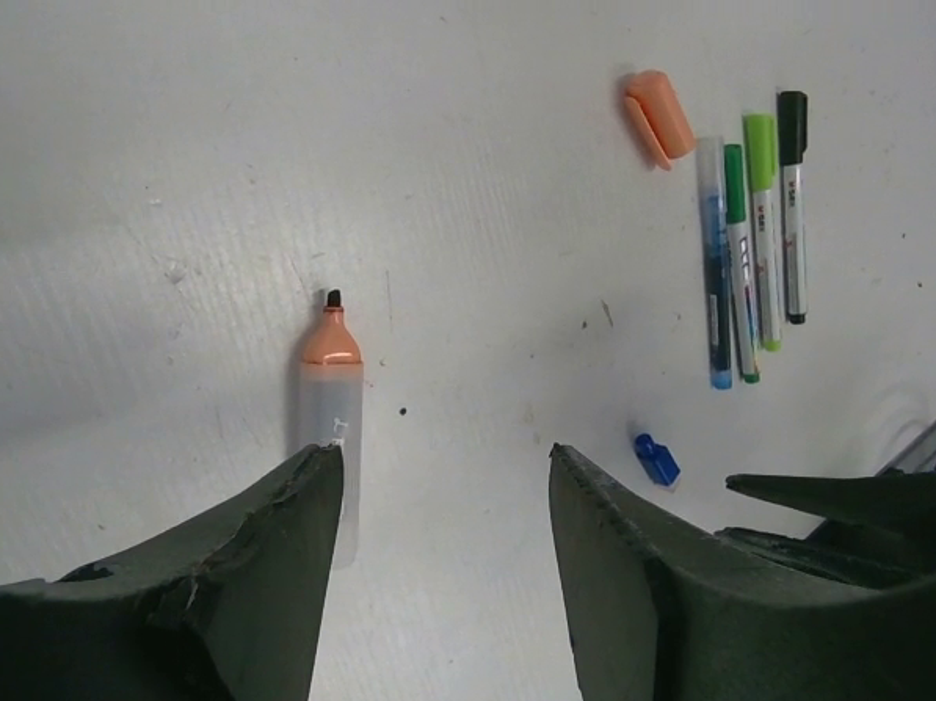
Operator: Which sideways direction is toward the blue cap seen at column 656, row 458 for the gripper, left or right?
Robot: Right.
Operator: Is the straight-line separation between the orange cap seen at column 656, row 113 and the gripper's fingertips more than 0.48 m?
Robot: No.
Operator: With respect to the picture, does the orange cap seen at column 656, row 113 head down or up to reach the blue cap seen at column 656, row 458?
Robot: Down.
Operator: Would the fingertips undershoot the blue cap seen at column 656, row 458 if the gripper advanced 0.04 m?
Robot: Yes.
